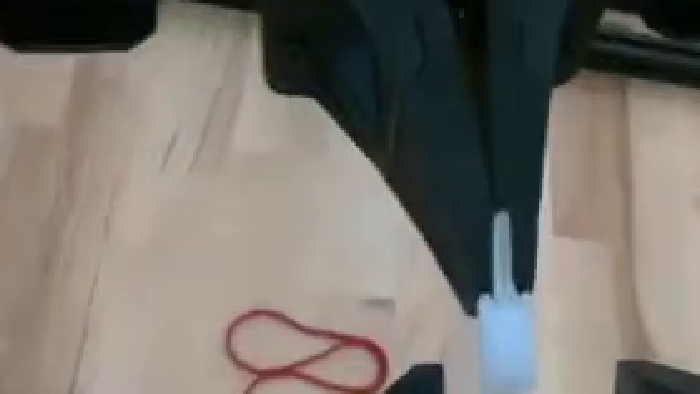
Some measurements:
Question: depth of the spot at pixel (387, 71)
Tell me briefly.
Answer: It's 143mm away.

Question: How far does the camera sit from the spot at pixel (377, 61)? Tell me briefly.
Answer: Estimated at 146mm.

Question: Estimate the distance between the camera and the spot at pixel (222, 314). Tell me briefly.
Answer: Roughly 397mm from the viewpoint.

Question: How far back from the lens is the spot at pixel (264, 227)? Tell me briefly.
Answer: That's 423mm.

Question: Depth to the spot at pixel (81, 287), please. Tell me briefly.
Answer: I'd estimate 395mm.

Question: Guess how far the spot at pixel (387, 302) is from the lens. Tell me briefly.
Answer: Depth: 411mm.

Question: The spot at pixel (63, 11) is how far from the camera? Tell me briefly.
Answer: The spot at pixel (63, 11) sits about 192mm away.

